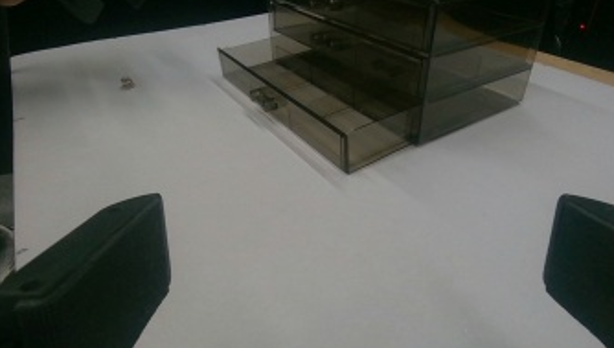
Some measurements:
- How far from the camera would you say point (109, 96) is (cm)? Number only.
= 40.3
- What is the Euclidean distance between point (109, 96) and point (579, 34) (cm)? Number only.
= 135.9
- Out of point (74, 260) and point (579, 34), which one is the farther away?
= point (579, 34)
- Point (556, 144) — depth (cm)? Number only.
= 30.2
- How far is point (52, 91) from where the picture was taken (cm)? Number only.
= 41.6
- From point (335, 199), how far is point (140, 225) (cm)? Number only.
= 18.5
